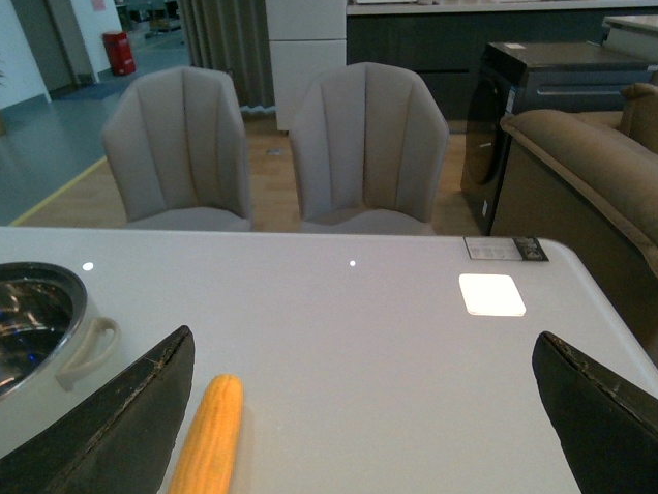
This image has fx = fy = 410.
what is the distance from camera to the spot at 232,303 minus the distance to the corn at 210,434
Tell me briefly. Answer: Roughly 0.252 m farther from the camera.
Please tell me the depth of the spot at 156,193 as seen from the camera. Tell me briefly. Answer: The depth is 1.365 m.
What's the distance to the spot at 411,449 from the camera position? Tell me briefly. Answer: 0.430 m or so.
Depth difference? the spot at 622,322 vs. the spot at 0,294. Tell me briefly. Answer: Approximately 0.146 m.
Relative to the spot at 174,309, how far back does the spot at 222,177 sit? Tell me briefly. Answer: 0.680 m more distance.
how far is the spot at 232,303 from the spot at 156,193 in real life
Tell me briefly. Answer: About 0.882 m, straight-line.
